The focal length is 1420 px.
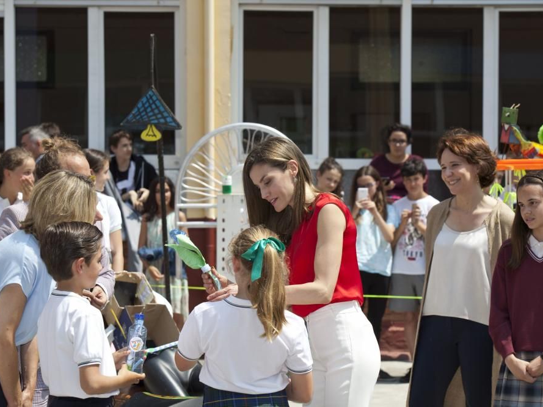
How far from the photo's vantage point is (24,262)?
17.4 ft

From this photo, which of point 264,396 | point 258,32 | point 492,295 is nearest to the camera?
point 264,396

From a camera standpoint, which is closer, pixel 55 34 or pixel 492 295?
pixel 492 295

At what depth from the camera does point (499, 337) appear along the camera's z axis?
6.46m

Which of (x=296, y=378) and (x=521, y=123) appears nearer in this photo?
(x=296, y=378)

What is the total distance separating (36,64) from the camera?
14.5 m

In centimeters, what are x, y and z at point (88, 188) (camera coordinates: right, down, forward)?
(-73, -6, 570)

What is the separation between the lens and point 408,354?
493 inches

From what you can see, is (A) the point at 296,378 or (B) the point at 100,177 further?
(B) the point at 100,177

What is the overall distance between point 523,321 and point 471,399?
1.44ft

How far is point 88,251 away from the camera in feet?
17.0

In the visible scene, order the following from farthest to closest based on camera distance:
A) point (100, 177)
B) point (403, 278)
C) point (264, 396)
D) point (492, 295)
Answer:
point (403, 278), point (100, 177), point (492, 295), point (264, 396)

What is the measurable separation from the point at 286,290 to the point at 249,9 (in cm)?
937

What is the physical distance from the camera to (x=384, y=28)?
14.4m

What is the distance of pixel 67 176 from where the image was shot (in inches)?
222

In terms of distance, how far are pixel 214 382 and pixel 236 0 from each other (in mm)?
9389

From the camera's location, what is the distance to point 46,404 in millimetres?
5844

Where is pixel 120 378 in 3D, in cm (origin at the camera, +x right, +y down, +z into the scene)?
(-54, 63, 513)

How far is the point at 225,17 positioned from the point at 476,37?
270 cm

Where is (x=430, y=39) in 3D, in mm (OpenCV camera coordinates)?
(1609, -1665, 14406)

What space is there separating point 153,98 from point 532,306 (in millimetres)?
4227

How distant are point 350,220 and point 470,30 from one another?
9290 mm

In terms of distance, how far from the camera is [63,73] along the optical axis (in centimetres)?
1448
